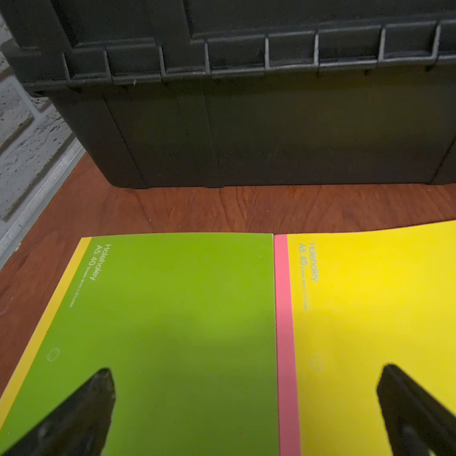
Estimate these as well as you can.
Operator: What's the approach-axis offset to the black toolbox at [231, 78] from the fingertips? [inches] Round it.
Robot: The black toolbox at [231, 78] is 4 in ahead.
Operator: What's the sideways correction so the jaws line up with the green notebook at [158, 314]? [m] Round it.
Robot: 0.06 m to the left or so.
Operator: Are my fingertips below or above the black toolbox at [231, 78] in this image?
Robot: In the image, the fingertips are below the black toolbox at [231, 78].
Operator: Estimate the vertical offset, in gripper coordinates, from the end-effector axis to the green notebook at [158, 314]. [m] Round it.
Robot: The gripper should go 0.04 m down.
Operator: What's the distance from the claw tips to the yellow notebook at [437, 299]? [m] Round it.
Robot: roughly 0.12 m
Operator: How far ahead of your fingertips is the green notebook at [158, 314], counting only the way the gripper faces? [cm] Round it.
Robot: Estimated 6 cm.
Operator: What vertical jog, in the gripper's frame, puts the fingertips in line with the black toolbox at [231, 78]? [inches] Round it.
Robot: Move 3 in up.
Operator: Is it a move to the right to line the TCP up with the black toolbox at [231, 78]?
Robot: No
